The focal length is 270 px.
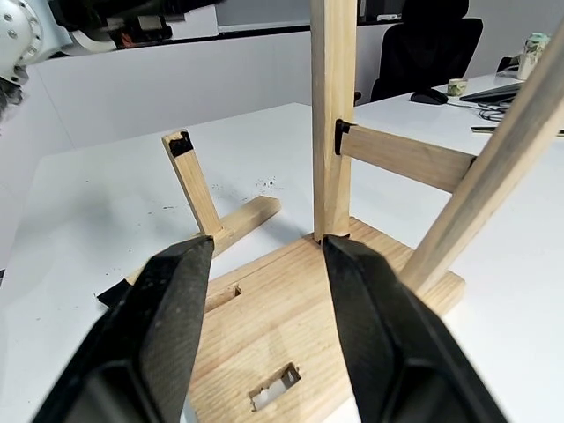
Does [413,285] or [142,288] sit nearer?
[142,288]

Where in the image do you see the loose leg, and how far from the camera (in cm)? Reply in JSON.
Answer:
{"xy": [231, 225], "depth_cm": 33.0}

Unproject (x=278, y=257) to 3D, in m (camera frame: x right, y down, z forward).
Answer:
(0.000, 0.032, 0.270)

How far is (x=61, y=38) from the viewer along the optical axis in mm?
217

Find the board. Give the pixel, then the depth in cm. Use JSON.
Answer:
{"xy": [300, 294], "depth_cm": 22.9}

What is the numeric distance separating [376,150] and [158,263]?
18.5 centimetres

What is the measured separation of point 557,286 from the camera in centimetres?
23.8

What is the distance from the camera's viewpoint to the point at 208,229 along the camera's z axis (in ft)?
1.007

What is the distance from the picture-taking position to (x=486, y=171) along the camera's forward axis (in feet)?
0.477

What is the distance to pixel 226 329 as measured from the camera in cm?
20.9

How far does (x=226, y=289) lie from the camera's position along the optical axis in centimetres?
24.5

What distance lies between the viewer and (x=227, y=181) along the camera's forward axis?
464 mm

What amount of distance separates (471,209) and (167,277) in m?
0.170

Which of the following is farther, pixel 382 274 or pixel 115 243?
pixel 115 243

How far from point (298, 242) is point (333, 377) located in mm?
139

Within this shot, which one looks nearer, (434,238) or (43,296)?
(434,238)

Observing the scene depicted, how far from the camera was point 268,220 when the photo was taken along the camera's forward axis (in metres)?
0.359

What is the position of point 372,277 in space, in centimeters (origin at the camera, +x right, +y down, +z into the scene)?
(2.4, 1.3, 6.9)
